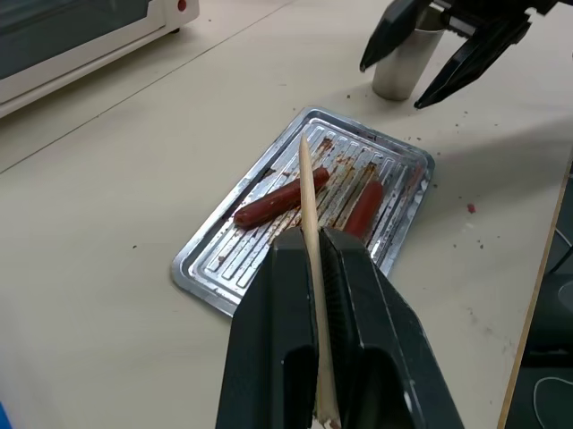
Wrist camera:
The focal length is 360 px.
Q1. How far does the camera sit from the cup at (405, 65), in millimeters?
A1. approximately 365 millimeters

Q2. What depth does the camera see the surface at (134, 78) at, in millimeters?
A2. approximately 394 millimeters

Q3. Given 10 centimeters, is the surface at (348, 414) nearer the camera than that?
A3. yes

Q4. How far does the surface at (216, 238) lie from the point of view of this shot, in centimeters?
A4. approximately 27.9 centimeters

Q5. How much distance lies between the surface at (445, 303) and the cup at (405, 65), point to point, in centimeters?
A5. approximately 24.5 centimeters

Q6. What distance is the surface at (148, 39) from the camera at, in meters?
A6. approximately 0.394 meters

